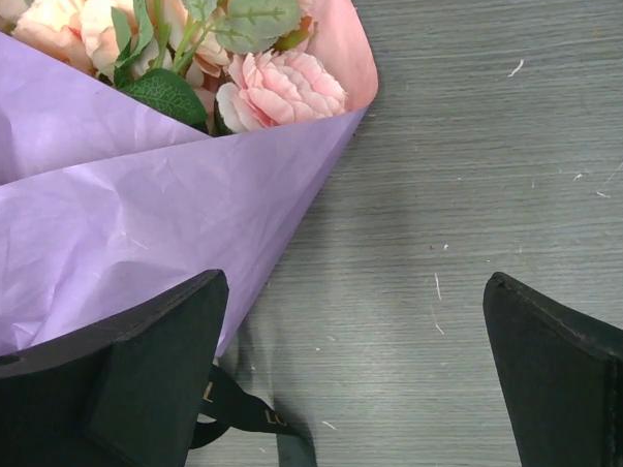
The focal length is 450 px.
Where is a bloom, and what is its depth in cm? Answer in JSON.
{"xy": [282, 91], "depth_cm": 20.7}
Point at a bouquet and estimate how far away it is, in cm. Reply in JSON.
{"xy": [96, 70], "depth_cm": 21.1}
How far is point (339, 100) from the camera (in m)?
0.22
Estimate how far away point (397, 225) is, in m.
0.27
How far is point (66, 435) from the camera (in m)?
0.07
